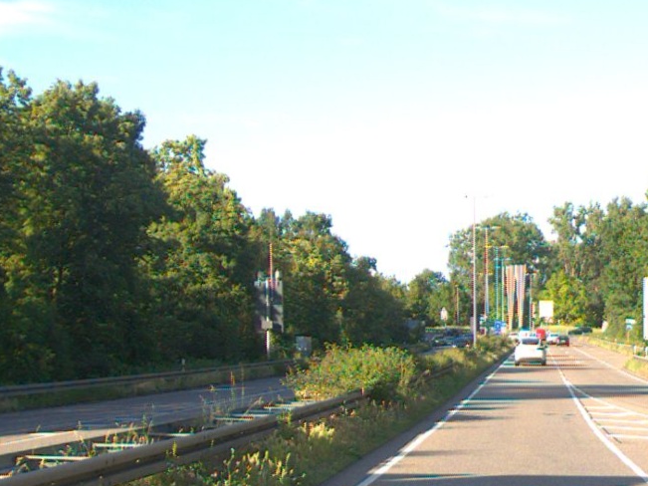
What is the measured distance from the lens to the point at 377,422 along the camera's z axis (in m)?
29.7

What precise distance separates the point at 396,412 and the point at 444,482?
47.1ft

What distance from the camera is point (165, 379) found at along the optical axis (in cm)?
6828

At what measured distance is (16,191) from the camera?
67549mm

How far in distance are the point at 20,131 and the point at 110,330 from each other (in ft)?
31.2

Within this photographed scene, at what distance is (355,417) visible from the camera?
95.6ft

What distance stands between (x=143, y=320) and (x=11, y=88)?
12071 mm

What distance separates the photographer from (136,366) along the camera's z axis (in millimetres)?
72267

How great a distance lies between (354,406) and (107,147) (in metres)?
44.4

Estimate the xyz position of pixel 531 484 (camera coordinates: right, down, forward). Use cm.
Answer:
(245, 275, 1898)

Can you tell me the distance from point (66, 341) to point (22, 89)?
12307 mm

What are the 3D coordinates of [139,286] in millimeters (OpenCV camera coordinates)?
(-8885, 2062, 81097)

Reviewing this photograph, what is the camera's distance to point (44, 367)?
6559 cm

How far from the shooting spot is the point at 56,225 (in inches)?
3093

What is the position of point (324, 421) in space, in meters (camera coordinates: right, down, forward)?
(0.01, 2.94, 27.92)

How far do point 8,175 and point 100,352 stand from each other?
9.75m

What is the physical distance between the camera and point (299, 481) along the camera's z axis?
62.4ft

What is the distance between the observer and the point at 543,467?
22266 millimetres
